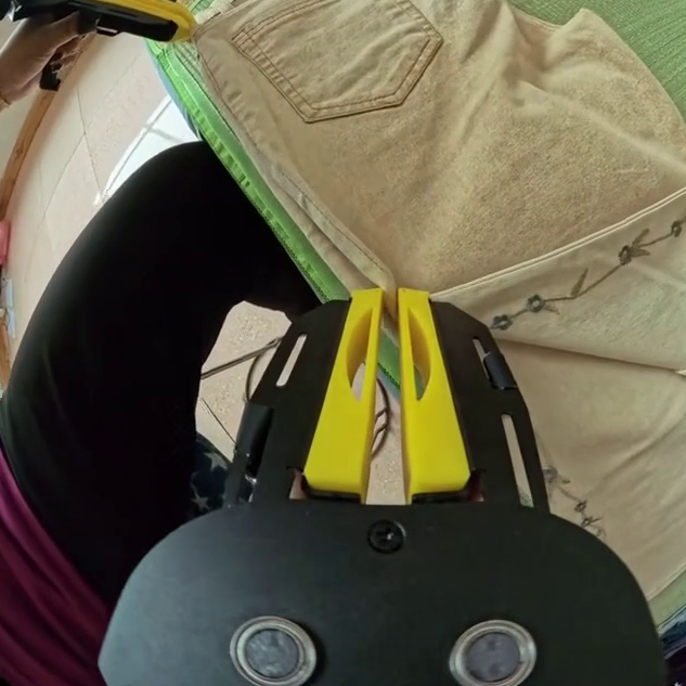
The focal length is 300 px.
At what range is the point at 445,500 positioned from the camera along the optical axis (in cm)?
6.1

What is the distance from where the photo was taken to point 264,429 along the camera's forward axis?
3.03 inches

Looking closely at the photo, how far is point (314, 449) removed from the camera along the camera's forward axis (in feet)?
0.230

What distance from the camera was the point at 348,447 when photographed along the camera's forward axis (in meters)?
0.070

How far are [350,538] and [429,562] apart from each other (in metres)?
0.014

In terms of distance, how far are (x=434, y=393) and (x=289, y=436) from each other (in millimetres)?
38

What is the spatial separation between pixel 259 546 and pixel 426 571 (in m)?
0.029

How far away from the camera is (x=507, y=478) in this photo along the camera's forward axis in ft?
0.193

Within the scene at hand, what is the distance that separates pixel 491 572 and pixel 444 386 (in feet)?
0.158

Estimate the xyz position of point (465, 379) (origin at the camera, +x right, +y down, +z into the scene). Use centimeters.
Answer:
(3.4, 1.1, 8.1)

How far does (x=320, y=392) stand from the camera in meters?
0.082

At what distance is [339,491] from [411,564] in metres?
0.023

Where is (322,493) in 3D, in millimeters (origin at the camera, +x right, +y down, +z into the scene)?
(-5, 33, 65)

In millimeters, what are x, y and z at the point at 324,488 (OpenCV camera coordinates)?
(-5, 32, 65)

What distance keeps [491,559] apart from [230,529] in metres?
0.047

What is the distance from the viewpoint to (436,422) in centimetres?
7.2

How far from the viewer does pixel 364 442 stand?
0.232ft

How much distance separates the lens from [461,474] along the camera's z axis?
0.202ft
